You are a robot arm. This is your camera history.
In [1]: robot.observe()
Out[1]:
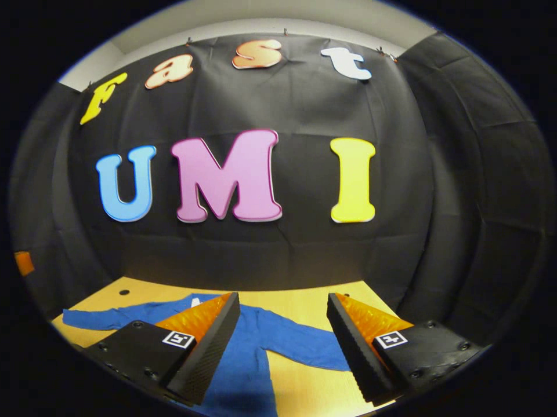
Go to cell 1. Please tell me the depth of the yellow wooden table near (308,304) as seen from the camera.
~532 millimeters
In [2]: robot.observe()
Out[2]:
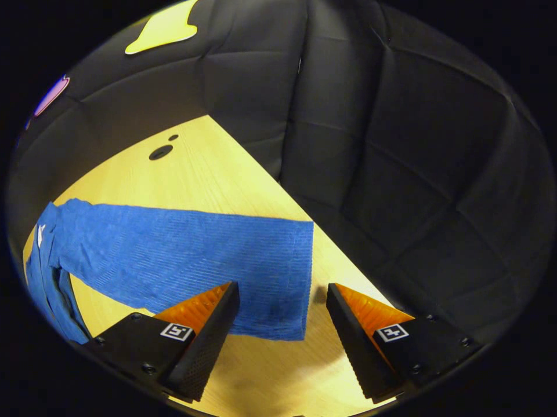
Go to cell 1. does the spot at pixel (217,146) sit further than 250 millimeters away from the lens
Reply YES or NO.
YES
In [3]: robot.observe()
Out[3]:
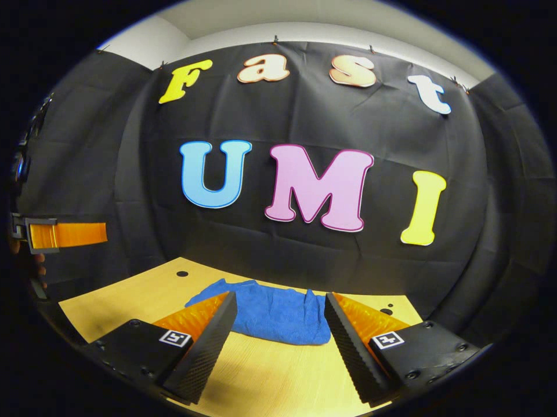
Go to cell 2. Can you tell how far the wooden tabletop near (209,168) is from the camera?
~252 millimeters
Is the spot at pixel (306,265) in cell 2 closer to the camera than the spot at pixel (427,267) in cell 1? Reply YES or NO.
YES
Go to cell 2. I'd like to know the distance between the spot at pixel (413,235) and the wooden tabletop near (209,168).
~567 millimeters
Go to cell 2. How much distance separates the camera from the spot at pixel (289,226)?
~179 millimeters
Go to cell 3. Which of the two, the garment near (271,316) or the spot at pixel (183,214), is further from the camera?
the spot at pixel (183,214)
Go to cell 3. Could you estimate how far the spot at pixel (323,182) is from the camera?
~576 millimeters
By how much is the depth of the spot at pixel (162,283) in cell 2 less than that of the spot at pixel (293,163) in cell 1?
386 millimeters
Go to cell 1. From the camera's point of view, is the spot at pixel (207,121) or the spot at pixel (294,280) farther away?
the spot at pixel (294,280)
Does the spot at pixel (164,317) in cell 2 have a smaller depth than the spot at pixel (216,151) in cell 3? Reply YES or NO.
YES
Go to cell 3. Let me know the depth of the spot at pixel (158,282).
~564 millimeters
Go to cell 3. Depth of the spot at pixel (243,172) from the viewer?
~643 millimeters
